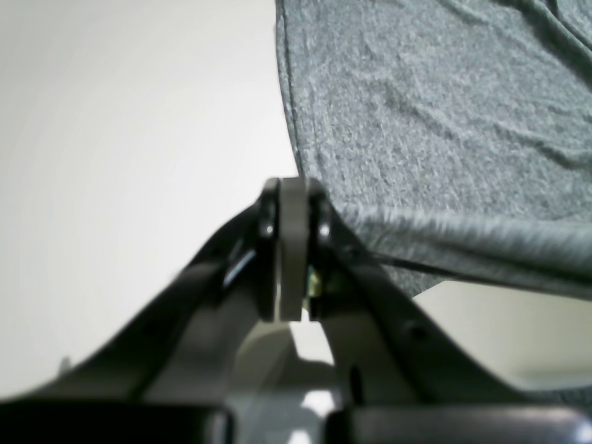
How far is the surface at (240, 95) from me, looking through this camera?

27.1cm

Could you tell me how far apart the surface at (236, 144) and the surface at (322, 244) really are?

17.7cm

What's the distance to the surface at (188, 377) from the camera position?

6.3cm

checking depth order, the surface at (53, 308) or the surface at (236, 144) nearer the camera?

the surface at (53, 308)

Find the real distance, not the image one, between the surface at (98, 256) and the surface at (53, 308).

3.9cm

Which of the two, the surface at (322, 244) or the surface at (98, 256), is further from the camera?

the surface at (98, 256)

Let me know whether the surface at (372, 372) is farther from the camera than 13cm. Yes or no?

no

